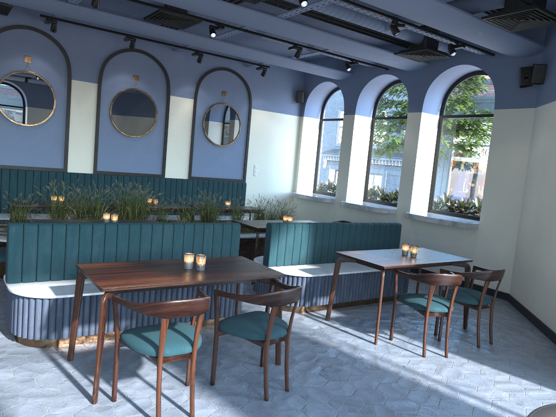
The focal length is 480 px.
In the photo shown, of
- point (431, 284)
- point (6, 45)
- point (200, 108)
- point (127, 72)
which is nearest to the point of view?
point (431, 284)

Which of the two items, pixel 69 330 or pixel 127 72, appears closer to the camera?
pixel 69 330

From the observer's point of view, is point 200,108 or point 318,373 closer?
point 318,373

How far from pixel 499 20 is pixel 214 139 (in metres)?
5.72

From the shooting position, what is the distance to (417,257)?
5.21 m

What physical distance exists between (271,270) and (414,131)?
514 cm

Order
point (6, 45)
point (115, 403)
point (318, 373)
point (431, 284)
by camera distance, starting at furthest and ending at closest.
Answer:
point (6, 45) → point (431, 284) → point (318, 373) → point (115, 403)

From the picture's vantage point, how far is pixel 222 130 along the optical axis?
9639 millimetres

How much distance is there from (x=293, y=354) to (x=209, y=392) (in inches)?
39.8

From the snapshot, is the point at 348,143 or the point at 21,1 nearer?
the point at 21,1

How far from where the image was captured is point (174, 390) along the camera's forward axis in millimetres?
3370

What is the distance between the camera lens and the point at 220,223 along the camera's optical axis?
199 inches

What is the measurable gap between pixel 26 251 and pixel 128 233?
87cm

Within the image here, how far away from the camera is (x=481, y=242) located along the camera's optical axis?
7120 mm

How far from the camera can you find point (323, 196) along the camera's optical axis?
1024cm

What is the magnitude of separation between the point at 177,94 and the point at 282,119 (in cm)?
244

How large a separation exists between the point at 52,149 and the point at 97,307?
484 cm

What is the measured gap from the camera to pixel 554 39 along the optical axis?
19.9 ft

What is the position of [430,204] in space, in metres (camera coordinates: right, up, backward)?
(2.67, 0.06, -8.44)

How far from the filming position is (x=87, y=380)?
3.40 meters

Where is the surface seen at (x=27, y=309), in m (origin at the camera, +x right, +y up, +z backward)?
(-1.97, -0.80, -3.80)

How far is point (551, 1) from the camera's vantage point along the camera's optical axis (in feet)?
19.5

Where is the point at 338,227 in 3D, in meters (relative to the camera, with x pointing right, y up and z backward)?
(0.75, -0.23, -6.00)
